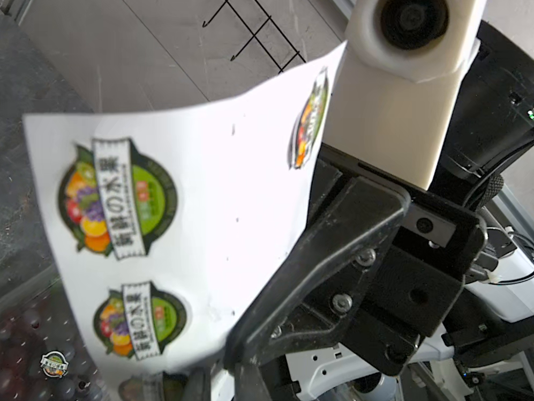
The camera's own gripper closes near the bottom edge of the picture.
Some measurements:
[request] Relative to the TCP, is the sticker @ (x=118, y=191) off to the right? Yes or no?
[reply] No.
